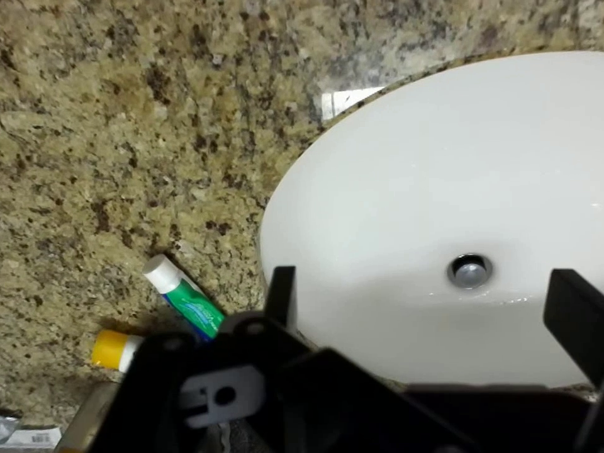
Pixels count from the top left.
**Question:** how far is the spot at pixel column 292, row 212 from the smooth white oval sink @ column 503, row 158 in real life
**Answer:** approx 0.161 meters

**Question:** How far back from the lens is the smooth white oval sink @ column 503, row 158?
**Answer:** It's roughly 0.314 meters from the lens.

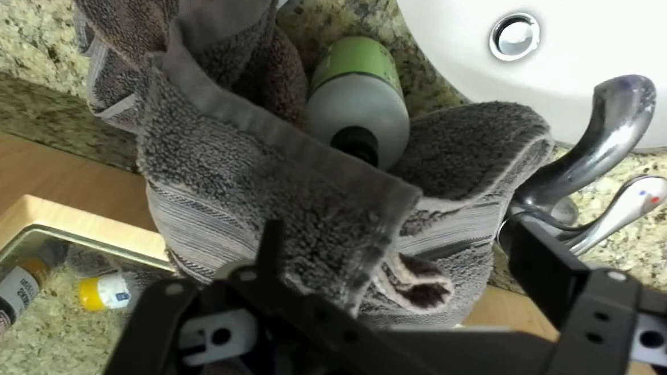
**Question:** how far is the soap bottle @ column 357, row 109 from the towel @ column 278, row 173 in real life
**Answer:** approx 0.074 meters

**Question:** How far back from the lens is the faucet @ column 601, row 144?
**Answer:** It's roughly 0.295 meters from the lens.

